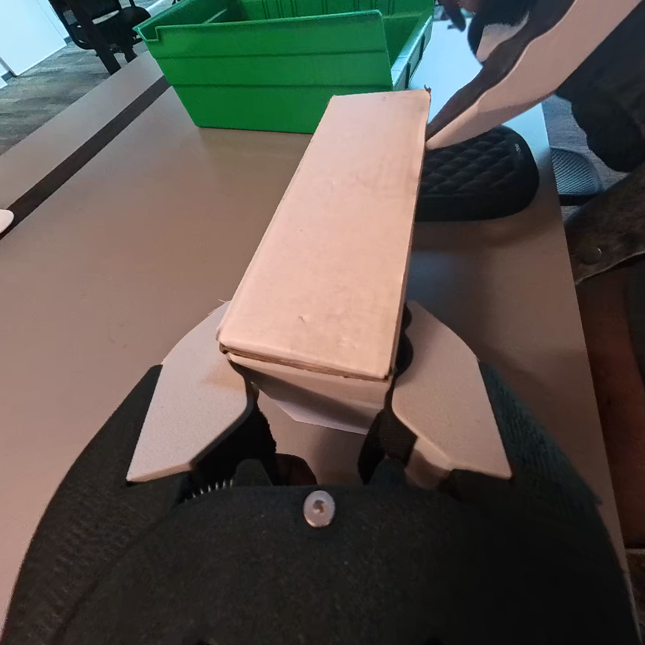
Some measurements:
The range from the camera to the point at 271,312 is 8cm.
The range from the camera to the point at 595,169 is 32cm.
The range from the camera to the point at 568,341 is 17cm.
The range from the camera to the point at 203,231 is 27cm.
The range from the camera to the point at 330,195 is 10cm.
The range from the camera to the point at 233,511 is 5cm.
